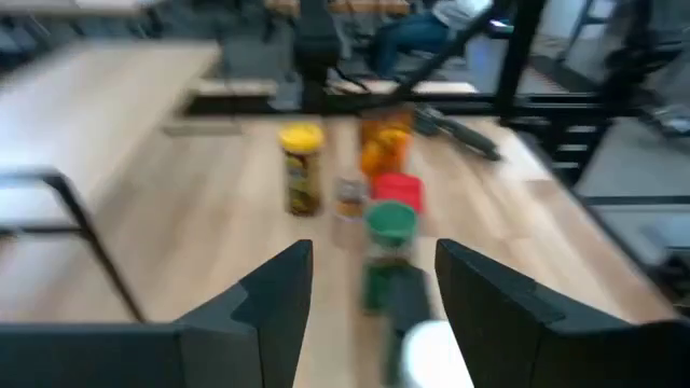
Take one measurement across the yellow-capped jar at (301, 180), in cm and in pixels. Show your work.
Physical span ≈ 11.1 cm
Edge pixels: (301, 123), (301, 215)
Span in the image = 215 − 123 = 92 px
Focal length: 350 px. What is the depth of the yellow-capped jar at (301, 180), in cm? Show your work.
Depth = focal length × physical span ÷ span in the image = 350 × 11.1 ÷ 92 = 42.2 cm
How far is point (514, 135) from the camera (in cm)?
62.7
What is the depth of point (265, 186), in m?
0.493
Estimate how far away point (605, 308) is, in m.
0.340
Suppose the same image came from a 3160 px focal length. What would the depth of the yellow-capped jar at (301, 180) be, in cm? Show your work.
Depth = focal length × physical span ÷ span in the image = 3160 × 11.1 ÷ 92 = 381.3 cm
